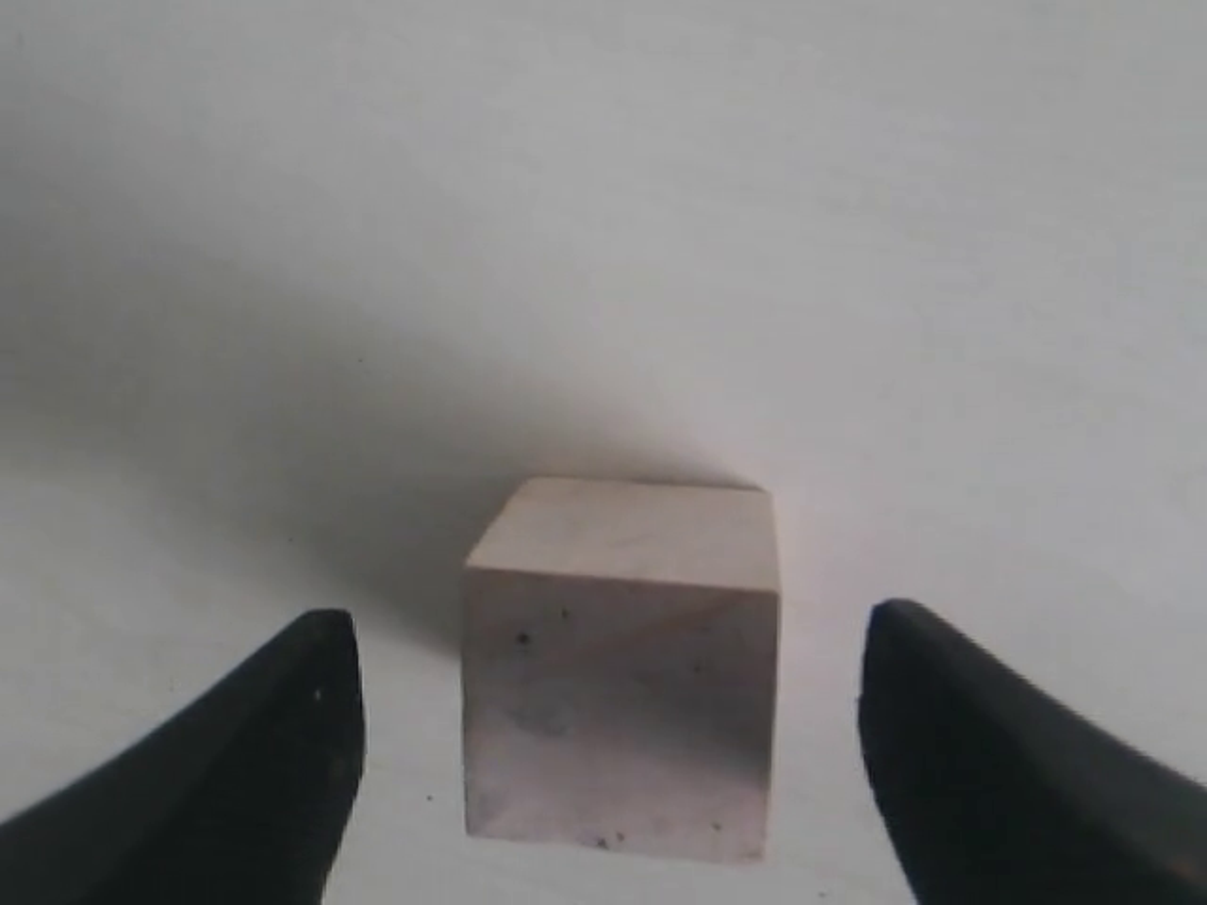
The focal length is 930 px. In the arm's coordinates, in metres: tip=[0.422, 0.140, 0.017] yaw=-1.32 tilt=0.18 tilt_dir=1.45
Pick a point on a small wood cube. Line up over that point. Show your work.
Small wood cube: at (623, 651)
Spot straight below the gripper: (612, 677)
Gap right in the image ≈ 0.001 m
Gap up in the image ≈ 0.006 m
Image right, in the arm's axes = (cos(yaw), sin(yaw)) = (cos(-1.32), sin(-1.32)) = (0.248, -0.969)
Image up, in the arm's axes = (-sin(yaw), cos(yaw)) = (0.969, 0.248)
Move = gap right · image right + gap up · image up = 0.001 · (0.248, -0.969) + 0.006 · (0.969, 0.248) = (0.006, 0.001) m
Goal = tip + move = (0.422, 0.140) + (0.006, 0.001) = (0.428, 0.141) m
Length of the move = √(0.006² + 0.001²) = 0.006 m
Lined up to begin with (within 0.02 m)? 0.006 < 0.02, so yes
